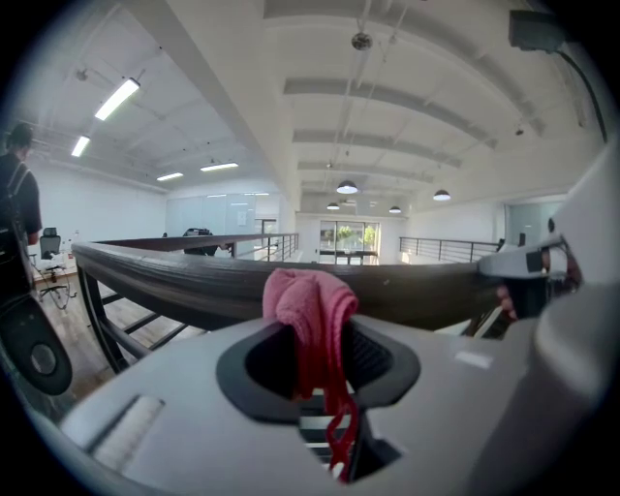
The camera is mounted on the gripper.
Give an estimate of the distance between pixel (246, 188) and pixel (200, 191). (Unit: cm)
Roughly 183.7 cm
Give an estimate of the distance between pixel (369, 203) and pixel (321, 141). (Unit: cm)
Roughly 370.5 cm
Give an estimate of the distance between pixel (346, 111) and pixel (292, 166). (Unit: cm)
Roughly 205.3 cm
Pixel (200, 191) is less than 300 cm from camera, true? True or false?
False
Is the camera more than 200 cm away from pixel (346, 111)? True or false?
True
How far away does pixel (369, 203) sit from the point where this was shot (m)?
Roughly 6.109 m
